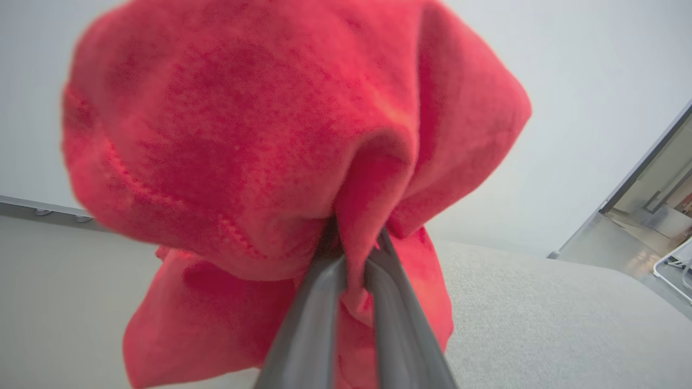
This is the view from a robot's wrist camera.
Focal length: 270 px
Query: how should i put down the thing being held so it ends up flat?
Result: lower it gently until it touches the surface, let go, then spread out the folds.
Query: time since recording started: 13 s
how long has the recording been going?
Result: it's been going for 13 seconds.
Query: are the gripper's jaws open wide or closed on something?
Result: they're closed, pinching what's between them.
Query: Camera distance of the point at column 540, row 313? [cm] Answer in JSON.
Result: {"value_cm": 41.0}
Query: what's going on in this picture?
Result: a gripper is holding up a bunched piece of red fabric over a light grey surface, with pale walls behind it.
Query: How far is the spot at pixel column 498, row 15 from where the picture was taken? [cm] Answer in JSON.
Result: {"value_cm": 56.9}
